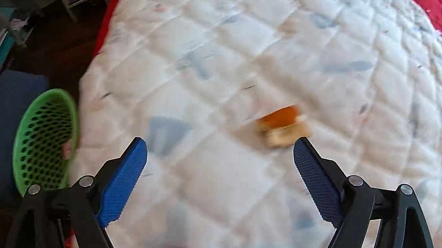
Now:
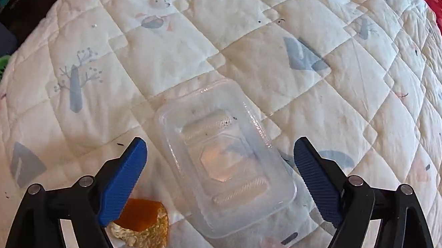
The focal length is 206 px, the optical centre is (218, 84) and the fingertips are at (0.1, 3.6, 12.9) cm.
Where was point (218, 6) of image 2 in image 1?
[264, 5]
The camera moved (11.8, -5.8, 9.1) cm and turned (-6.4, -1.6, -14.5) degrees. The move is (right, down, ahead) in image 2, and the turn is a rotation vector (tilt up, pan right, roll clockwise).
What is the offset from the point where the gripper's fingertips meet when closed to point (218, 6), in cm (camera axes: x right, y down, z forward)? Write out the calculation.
Match in image 1: (264, 5)
Lens distortion: too large to triangulate
Estimated depth ≈ 20.4 cm
Right of the camera ≈ 0.0 cm
Down from the camera ≈ -8.2 cm
Offset = (right, down, depth) − fingertips = (0.0, -8.2, 20.4) − (0.1, 3.6, 12.9) = (-0.1, -11.8, 7.5) cm
Between the fingers? no
